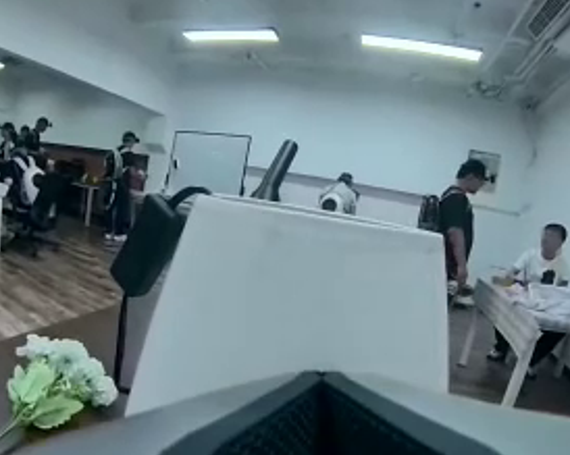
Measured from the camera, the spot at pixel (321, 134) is 159.1 inches away.
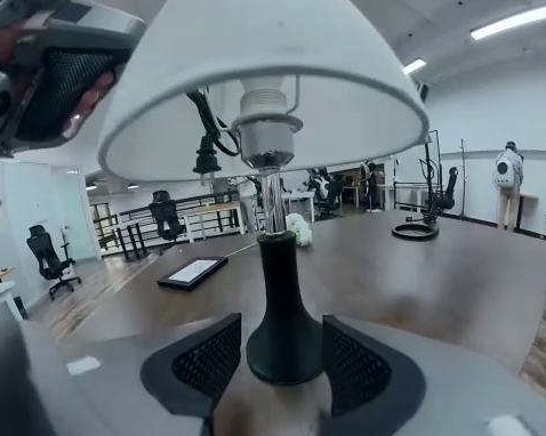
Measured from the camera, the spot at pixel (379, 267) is 11.6 inches away.
